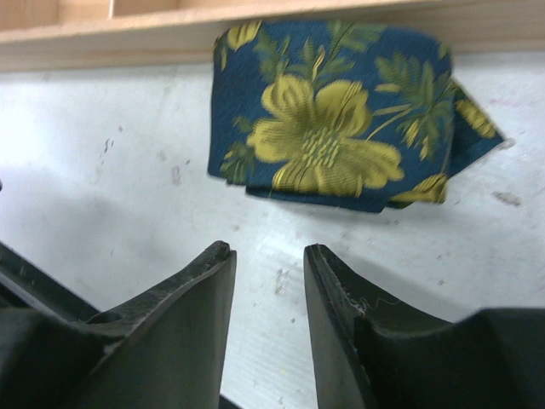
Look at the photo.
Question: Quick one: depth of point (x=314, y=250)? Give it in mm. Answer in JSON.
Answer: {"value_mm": 133}

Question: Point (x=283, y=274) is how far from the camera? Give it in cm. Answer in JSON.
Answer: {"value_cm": 19.8}

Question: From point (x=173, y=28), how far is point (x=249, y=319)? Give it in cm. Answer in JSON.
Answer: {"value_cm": 15.3}

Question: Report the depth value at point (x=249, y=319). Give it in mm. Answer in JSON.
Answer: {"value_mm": 206}

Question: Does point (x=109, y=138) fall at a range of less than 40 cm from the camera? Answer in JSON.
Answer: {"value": true}

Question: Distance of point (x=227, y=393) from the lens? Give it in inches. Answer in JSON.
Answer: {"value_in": 8.4}

